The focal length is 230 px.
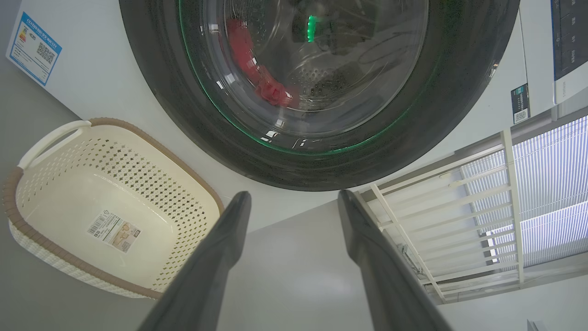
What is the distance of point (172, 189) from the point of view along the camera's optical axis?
1.554ft

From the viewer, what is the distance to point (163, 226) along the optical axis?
1.639 feet

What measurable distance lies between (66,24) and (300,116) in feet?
1.287

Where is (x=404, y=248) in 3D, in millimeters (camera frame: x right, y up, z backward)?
(918, -587, -1814)

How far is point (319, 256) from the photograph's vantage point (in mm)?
1045

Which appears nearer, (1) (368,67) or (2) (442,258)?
(1) (368,67)

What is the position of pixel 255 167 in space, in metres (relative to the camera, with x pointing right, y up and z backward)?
(-0.067, 0.018, -0.401)

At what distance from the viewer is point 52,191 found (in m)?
0.361

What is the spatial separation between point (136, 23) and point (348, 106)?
12.88 inches

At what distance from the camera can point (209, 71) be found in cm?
33.9

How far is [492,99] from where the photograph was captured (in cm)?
32.9

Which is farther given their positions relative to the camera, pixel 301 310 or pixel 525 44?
pixel 301 310

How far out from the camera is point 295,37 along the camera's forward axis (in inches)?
14.13

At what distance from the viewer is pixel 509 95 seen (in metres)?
0.322

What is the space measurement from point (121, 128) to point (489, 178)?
1866 mm

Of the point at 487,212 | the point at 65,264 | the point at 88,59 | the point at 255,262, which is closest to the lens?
the point at 65,264

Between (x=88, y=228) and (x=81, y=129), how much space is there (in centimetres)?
18.0

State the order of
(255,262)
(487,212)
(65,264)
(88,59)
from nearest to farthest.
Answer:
(65,264) < (88,59) < (255,262) < (487,212)

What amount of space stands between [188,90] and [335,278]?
1.027m

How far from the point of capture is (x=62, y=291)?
1.080ft

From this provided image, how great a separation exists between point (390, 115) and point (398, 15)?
133mm

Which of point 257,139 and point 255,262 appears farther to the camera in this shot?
point 255,262

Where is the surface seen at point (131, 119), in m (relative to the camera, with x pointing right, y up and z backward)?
(-0.304, 0.109, -0.412)
